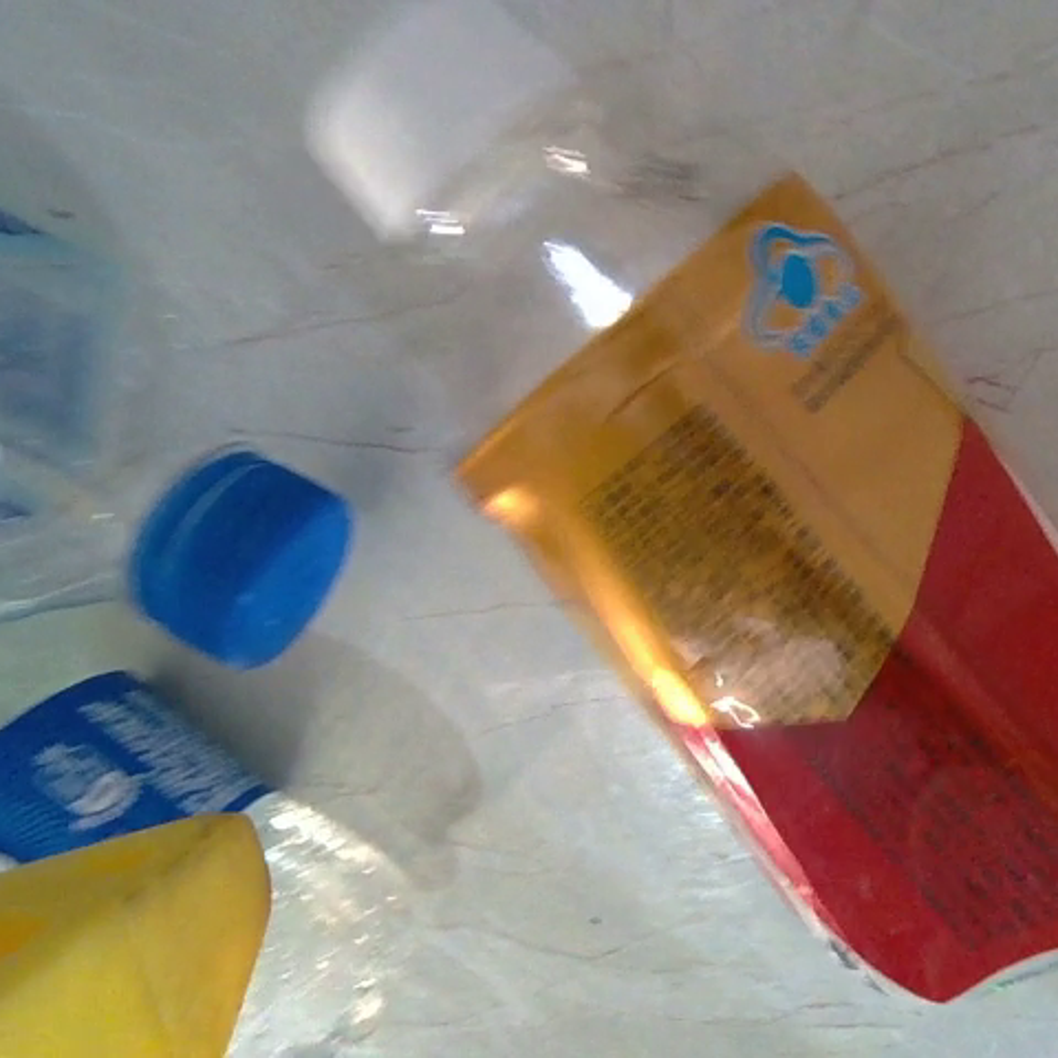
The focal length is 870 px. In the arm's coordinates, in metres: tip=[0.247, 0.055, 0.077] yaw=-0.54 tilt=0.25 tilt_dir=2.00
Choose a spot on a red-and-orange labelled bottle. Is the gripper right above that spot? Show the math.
Red-and-orange labelled bottle: at (825, 642)
Going straight down, the gripper lands at: (747, 614)
Error right in the image ≈ 0.015 m
Error up in the image ≈ 0.022 m (measured in the arm's xy plane; from this camera angle, the point appears below the landing spot)
Image right, in the arm's axes = (cos(yaw), sin(yaw)) = (cos(-0.54), sin(-0.54)) = (0.858, -0.514)
Image up, in the arm's axes = (-sin(yaw), cos(yaw)) = (0.514, 0.858)
Move = error right × image right + error up × image up = 0.015 × (0.858, -0.514) + 0.022 × (0.514, 0.858) = (0.024, 0.011) m
New position = tip + move = (0.247, 0.055) + (0.024, 0.011) = (0.271, 0.066) m
Distance to move = √(0.024² + 0.011²) = 0.026 m
Lined up (within 0.02 m)? 0.026 ≥ 0.02, so no
